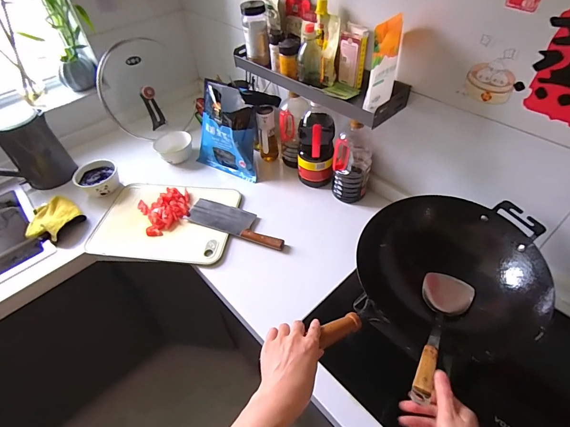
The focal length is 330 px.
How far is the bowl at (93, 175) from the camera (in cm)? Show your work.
Edges: (72, 178), (119, 178)
Real span ~ 15.2 cm
Span in the image = 119 - 72 = 47 px
Depth = focal length * real span / span in the image = 330 * 15.2 / 47 = 106.7 cm
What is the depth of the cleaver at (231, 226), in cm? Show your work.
Edges: (189, 210), (284, 242)
Real span ~ 28.5 cm
Span in the image = sqrt((284 - 189)**2 + (242 - 210)**2) = 100 px
Depth = focal length * real span / span in the image = 330 * 28.5 / 100 = 94.0 cm
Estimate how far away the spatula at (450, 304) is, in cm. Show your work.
Edges: (444, 273), (428, 403)
Real span ~ 22.5 cm
Span in the image = sqrt((444 - 428)**2 + (403 - 273)**2) = 131 px
Depth = focal length * real span / span in the image = 330 * 22.5 / 131 = 56.7 cm
